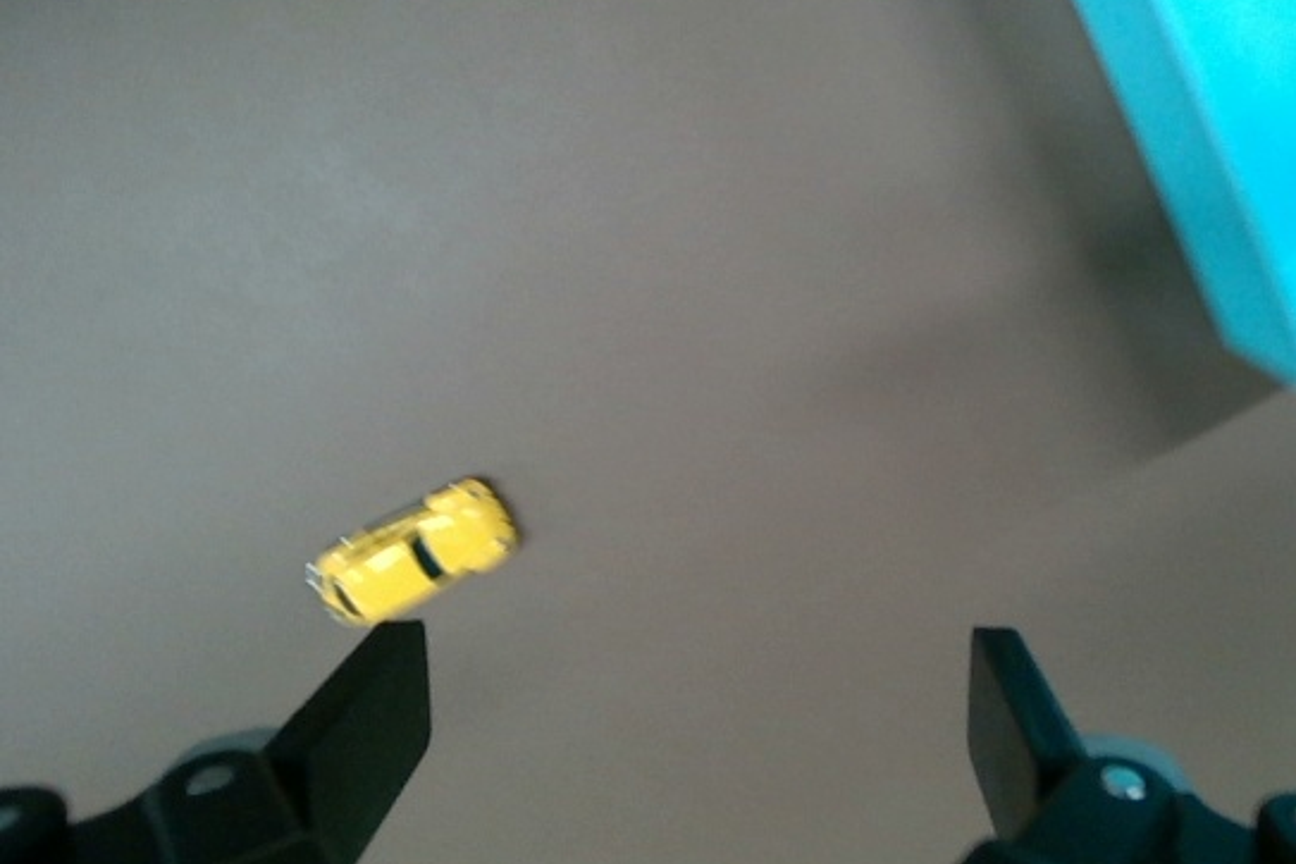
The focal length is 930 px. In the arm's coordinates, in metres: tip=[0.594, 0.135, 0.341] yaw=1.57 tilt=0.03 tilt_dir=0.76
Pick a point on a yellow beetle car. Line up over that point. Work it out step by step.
Yellow beetle car: pixel (395, 564)
Where the gripper would land: (728, 333)
Error right in the picture ≈ -0.175 m
Error up in the picture ≈ -0.114 m
Picture right, in the arm's axes = (cos(yaw), sin(yaw)) = (cos(1.57), sin(1.57)) = (0.001, 1.000)
Picture up, in the arm's axes = (-sin(yaw), cos(yaw)) = (-1.000, 0.001)
Move = error right * picture right + error up * picture up = -0.175 * (0.001, 1.000) + (-0.114) * (-1.000, 0.001) = (0.114, -0.175) m
New position = tip + move = (0.594, 0.135) + (0.114, -0.175) = (0.708, -0.040) m
Distance to move = sqrt(0.114^2 + (-0.175)^2) = 0.209 m
Lined up before moving (within 0.02 m)? 0.209 >= 0.02, so no
